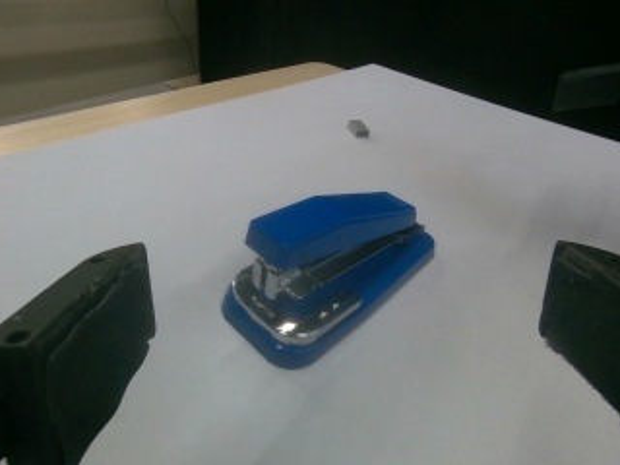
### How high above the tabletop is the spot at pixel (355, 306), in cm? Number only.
1.5

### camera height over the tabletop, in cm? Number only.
16.3

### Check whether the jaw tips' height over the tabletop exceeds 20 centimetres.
no

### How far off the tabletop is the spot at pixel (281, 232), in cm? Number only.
5.7

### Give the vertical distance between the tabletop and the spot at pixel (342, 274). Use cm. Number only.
2.3

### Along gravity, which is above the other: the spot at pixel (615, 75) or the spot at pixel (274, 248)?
spot at pixel (615, 75)

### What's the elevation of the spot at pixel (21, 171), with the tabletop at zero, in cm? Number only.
0.0

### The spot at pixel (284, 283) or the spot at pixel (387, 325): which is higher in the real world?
spot at pixel (284, 283)

